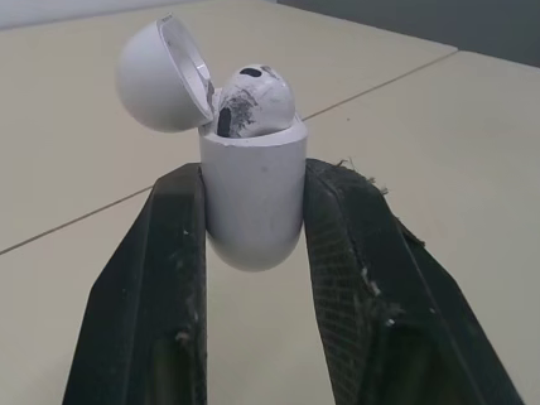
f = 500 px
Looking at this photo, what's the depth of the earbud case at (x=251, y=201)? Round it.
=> Approximately 0.08 m
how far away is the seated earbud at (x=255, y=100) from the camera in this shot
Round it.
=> Approximately 0.09 m
